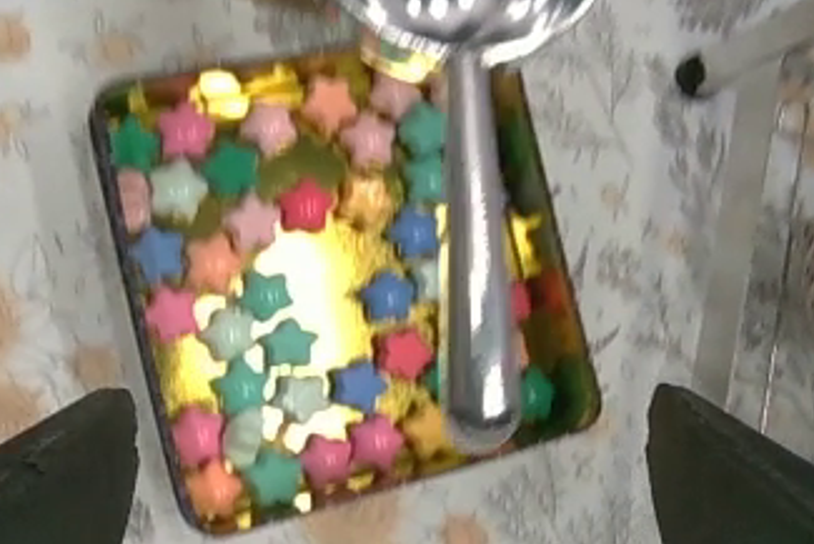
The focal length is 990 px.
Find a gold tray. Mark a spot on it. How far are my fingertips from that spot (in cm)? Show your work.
Where the fingertips would meet: at (392, 411), depth ≈ 14.9 cm
Gold tray: at (326, 266), depth ≈ 41.6 cm
Forward = object depth - fingertip depth = 41.6 - 14.9 = 26.7 cm
Right of the fingertips ≈ -3.0 cm
Down from the fingertips ≈ -2.6 cm
Distance = √(forward² + right² + down²) = √(26.7² + (-3.0)² + (-2.6)²) = 27.0 cm
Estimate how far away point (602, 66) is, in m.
0.47
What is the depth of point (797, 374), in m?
0.49
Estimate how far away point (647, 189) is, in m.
0.47
